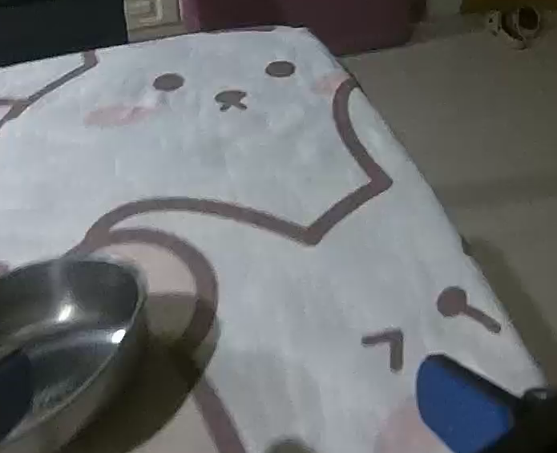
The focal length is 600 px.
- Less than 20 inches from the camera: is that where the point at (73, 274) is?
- yes
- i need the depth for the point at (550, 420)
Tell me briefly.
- The depth of the point at (550, 420) is 3.1 inches.
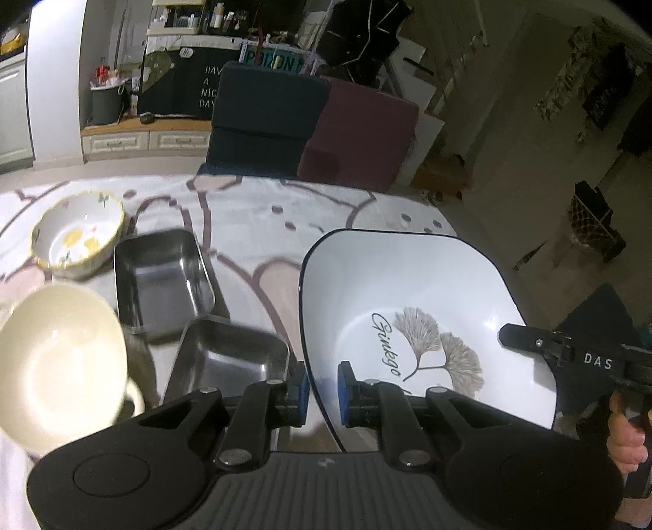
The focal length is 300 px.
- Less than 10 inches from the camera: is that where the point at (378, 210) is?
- no
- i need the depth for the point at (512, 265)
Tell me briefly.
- The depth of the point at (512, 265) is 91.0 inches.
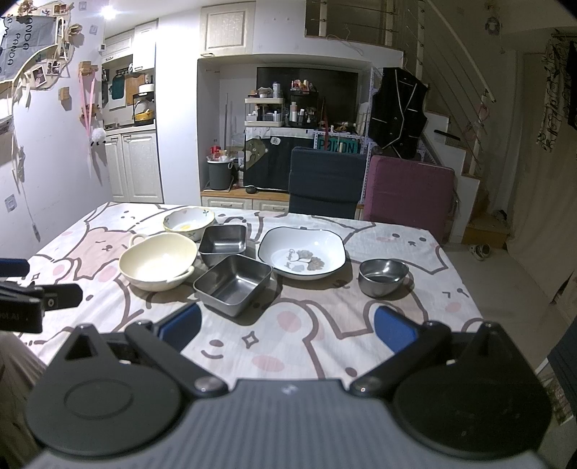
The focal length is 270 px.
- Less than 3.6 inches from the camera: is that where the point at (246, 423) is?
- yes
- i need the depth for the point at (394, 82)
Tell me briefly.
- The depth of the point at (394, 82) is 67.6 inches.
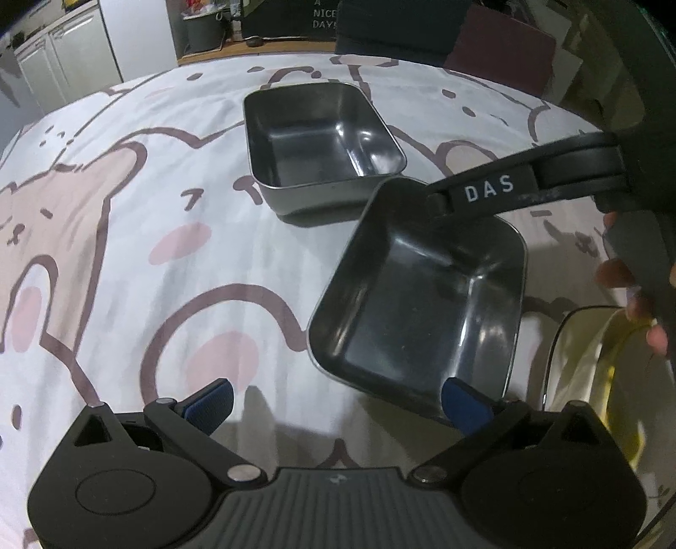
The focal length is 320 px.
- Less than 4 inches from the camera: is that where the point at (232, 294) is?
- no
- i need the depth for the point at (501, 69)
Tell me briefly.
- The depth of the point at (501, 69) is 49.2 inches.
